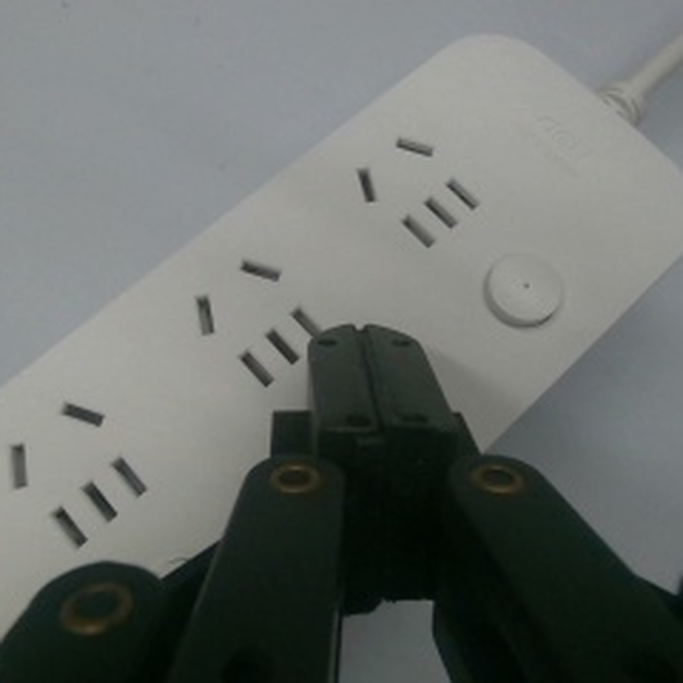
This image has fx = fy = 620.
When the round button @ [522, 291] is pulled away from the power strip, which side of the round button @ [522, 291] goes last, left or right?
Left
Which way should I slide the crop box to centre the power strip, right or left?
Left
